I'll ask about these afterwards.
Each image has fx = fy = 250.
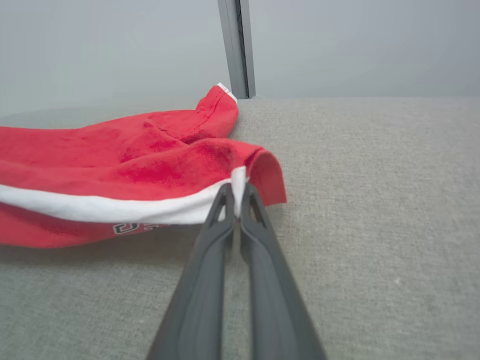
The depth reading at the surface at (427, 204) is 165 millimeters.
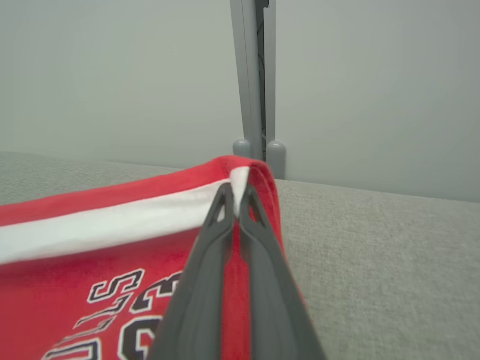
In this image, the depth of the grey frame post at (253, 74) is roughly 412 millimeters.
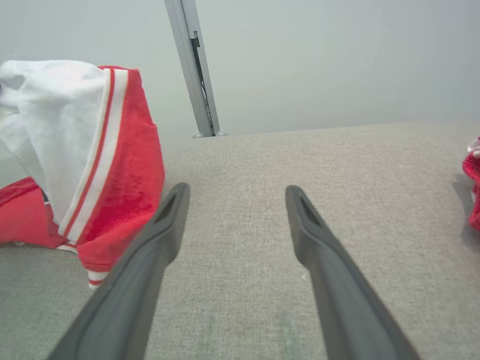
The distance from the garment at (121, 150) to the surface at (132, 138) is 16 millimeters.
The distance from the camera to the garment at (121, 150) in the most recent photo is 198 millimeters.
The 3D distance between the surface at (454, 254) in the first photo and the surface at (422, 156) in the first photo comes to 96 millimeters.
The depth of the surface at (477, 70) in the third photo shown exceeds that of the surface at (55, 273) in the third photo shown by 312 millimeters.
